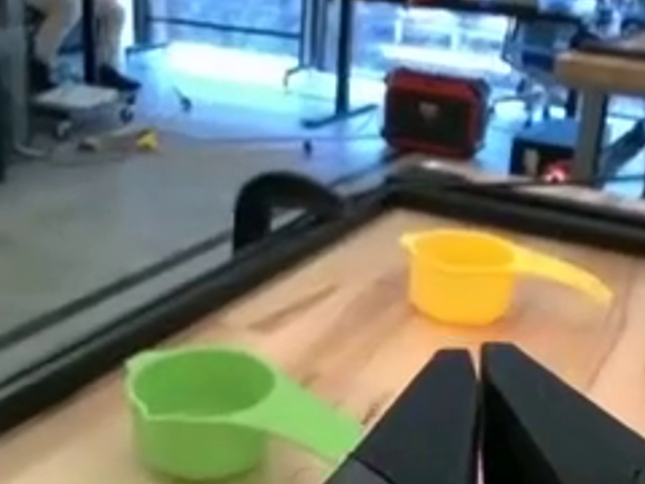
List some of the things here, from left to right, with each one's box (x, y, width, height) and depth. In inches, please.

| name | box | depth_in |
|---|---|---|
| green measuring cup | [126, 347, 237, 134] | 17.7 |
| red black box | [382, 67, 107, 92] | 167.1 |
| yellow measuring cup | [400, 229, 213, 96] | 23.0 |

